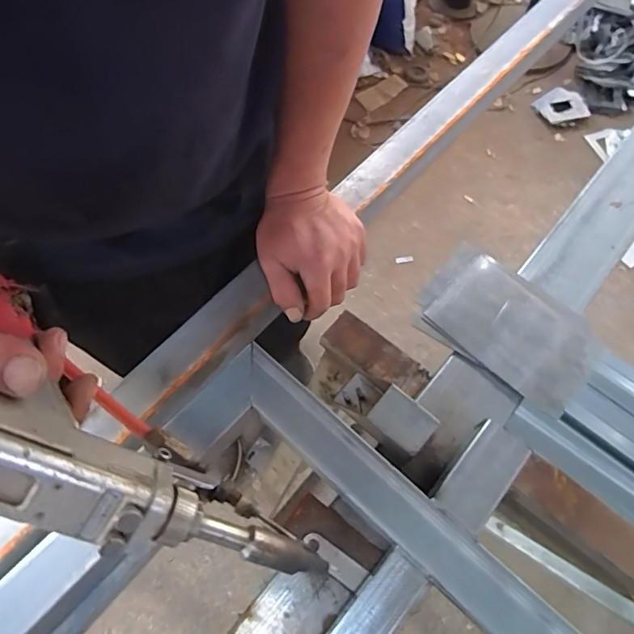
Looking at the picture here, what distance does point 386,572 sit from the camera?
33.9cm

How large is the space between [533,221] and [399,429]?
1364 mm

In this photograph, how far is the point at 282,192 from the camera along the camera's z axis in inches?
17.11

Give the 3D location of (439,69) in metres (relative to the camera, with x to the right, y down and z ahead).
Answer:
(0.477, -0.965, 1.829)

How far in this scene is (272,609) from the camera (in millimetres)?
375

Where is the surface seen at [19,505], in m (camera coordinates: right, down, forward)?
(-0.123, 0.078, 0.195)

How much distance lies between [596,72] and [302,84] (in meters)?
1.906

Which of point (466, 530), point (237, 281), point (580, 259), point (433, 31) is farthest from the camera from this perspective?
point (433, 31)

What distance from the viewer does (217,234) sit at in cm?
51.9

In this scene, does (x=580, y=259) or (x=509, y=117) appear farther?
(x=509, y=117)

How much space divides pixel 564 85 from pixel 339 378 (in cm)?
183.1

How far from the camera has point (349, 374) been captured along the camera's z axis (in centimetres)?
57.4

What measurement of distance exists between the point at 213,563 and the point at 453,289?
1003mm

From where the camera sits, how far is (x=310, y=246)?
0.431 m

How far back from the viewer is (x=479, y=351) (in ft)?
1.513

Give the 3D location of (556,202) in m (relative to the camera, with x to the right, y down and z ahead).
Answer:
(0.796, -0.380, 1.558)

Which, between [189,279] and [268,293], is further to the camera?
[189,279]

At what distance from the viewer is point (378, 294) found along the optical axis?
4.610ft

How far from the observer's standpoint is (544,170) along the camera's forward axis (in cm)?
162.6

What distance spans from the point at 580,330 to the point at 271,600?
0.379 m

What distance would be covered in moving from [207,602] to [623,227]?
3.746 feet

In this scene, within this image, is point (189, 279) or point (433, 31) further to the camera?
point (433, 31)

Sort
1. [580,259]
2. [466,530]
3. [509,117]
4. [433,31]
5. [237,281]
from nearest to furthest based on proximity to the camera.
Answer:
[466,530]
[237,281]
[580,259]
[509,117]
[433,31]
